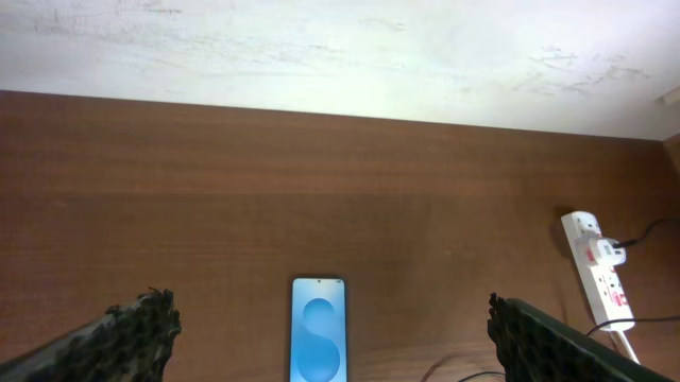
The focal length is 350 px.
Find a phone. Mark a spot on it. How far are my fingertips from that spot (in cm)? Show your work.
Where the fingertips would meet: pixel (336, 313), depth ≈ 9.5 cm
Phone: pixel (317, 309), depth ≈ 46.2 cm
Ahead = object depth - fingertip depth = 46.2 - 9.5 = 36.7 cm
Right of the fingertips ≈ -3.0 cm
Down from the fingertips ≈ 12.4 cm
Straight-line distance = √(ahead² + right² + down²) = √(36.7² + (-3.0)² + 12.4²) = 38.9 cm
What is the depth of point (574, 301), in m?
0.593
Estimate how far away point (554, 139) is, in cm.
74.8
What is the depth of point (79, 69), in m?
0.450
